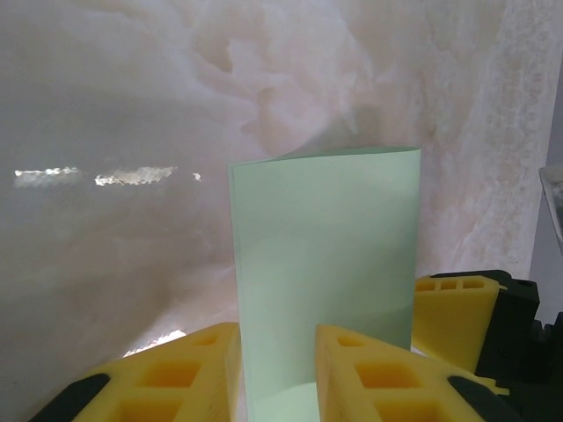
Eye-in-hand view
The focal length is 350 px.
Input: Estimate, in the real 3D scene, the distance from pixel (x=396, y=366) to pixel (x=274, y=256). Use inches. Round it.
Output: It comes to 2 inches.
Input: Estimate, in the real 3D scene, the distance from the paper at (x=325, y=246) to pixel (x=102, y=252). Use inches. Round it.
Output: It comes to 3 inches.
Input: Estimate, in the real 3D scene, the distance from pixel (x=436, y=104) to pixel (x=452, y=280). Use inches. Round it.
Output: It comes to 4 inches.
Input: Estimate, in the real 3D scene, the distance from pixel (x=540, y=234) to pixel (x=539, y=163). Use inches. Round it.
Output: It comes to 5 inches.
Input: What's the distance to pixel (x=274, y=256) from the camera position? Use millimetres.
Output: Around 116 millimetres.
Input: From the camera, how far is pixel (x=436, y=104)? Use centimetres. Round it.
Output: Around 21 centimetres.
